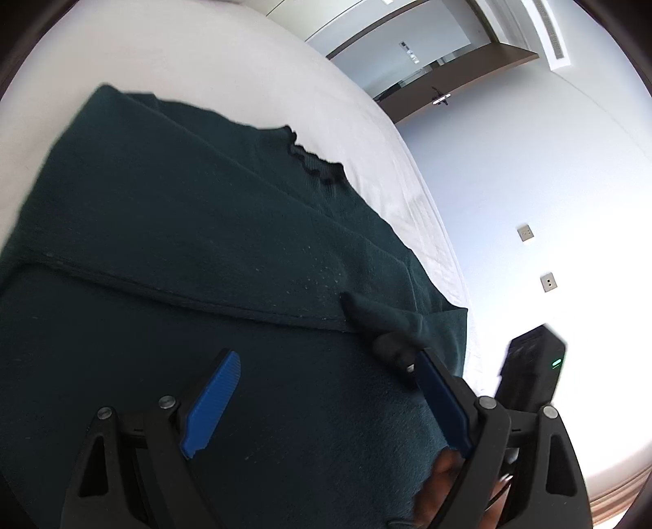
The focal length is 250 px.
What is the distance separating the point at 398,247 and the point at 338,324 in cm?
19.0

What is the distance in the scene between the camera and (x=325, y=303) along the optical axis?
18.5cm

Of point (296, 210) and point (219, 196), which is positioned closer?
point (219, 196)

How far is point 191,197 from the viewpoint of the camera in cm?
12.6

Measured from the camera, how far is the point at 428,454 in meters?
0.21

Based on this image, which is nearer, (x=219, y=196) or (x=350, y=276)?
(x=219, y=196)

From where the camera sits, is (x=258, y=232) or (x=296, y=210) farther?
(x=296, y=210)

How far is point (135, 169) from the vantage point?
103mm

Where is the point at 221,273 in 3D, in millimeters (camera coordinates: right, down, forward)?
(-59, -3, 128)

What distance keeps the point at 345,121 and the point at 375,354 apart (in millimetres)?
497

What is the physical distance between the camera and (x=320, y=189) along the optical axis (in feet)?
0.83

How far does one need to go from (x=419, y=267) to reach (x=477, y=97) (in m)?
2.09

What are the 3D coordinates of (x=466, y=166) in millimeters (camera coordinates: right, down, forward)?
(950, -779, 1403)

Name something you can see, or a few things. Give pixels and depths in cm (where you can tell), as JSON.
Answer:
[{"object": "white bed", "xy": [203, 61]}, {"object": "dark green knit sweater", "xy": [196, 228], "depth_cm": 12.3}, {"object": "white wall", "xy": [529, 182], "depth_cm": 108.0}]

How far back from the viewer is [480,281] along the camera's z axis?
1.26 metres

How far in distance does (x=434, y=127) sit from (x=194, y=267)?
7.015 feet

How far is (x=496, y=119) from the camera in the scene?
124.9 centimetres

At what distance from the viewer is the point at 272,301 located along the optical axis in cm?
15.0
